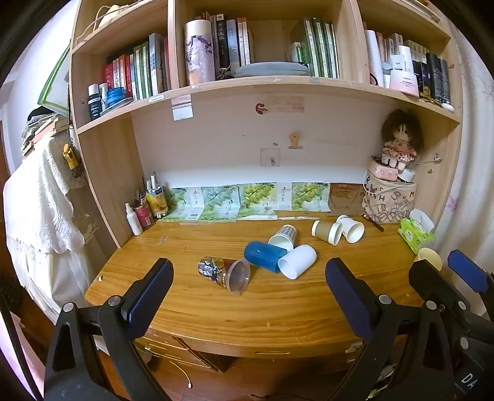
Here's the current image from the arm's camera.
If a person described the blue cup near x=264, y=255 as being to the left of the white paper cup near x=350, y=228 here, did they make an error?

no

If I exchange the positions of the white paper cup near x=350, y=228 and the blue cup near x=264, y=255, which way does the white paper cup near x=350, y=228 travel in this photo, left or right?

left

